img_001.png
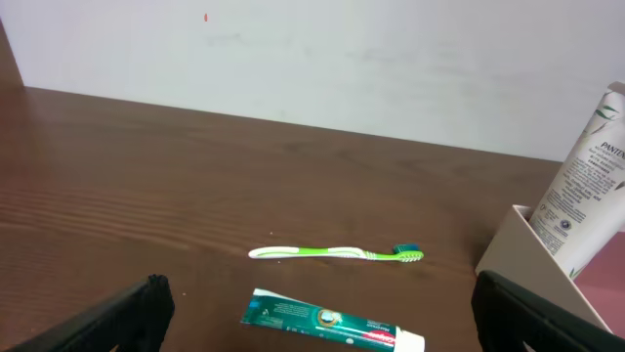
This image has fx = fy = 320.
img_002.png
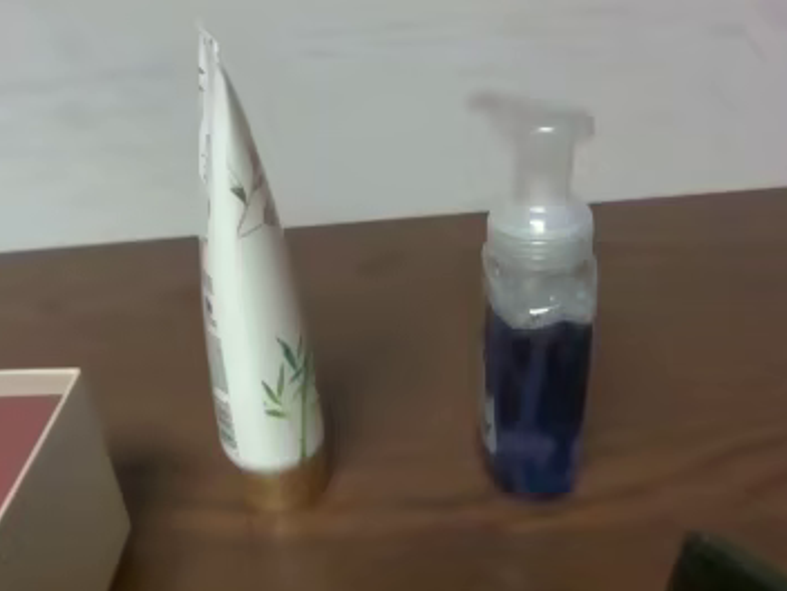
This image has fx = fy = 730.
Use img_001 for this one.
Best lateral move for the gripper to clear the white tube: left.
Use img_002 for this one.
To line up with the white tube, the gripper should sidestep left.
